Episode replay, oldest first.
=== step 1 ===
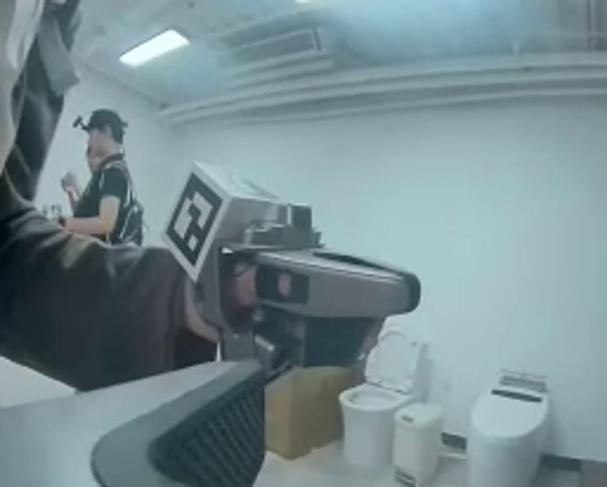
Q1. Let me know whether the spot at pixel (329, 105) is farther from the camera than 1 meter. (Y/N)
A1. Y

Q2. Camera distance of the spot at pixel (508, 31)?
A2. Around 1.86 meters

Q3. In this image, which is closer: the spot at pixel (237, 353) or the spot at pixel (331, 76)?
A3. The spot at pixel (237, 353)

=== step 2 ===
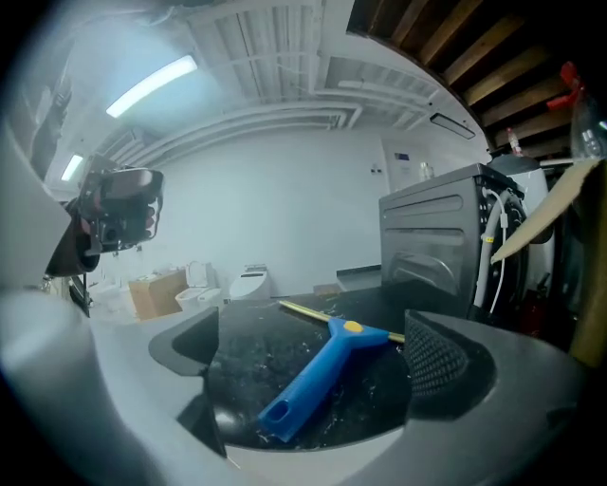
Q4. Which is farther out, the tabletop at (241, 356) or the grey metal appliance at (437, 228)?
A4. The grey metal appliance

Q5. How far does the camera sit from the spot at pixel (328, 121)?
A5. Around 1.70 meters

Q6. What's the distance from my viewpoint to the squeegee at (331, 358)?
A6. Around 0.12 meters

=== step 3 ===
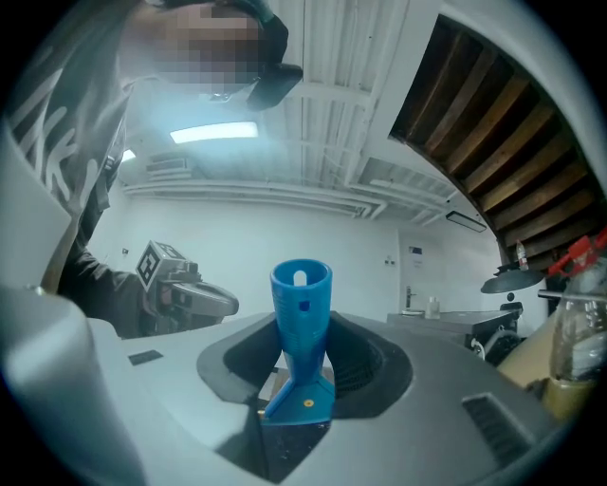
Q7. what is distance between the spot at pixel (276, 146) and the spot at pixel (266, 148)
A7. Around 0.16 meters

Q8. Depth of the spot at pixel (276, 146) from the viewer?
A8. Around 1.69 meters

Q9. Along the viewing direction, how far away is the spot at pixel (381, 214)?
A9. Around 2.38 meters

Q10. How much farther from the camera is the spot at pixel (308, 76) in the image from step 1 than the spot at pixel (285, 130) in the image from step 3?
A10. 1.46 meters

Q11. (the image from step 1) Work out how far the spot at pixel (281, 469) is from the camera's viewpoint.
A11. Around 1.99 meters

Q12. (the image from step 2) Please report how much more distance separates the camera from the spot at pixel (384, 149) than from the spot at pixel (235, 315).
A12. Around 1.63 meters

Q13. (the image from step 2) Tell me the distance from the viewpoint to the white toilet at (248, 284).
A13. Around 1.54 meters

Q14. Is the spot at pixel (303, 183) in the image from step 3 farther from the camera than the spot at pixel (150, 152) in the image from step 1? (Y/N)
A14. N

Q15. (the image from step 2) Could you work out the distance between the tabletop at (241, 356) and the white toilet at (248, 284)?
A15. Around 1.53 meters

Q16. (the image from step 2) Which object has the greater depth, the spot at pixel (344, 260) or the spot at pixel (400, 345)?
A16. The spot at pixel (344, 260)

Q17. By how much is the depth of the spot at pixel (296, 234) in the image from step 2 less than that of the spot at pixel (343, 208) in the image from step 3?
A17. 0.31 meters

